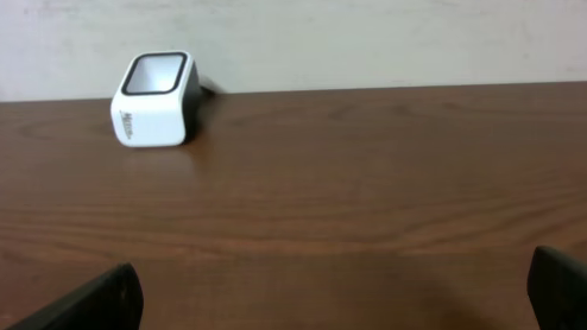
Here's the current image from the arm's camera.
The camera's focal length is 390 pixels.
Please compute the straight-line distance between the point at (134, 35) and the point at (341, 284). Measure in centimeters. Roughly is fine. 49 centimeters
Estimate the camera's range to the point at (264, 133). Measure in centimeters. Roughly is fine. 51 centimeters
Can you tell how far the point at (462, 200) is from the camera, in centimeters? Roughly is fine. 36 centimeters
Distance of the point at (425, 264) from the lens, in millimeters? 306 millimeters
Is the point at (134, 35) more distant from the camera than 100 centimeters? nope
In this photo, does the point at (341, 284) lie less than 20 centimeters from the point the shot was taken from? nope
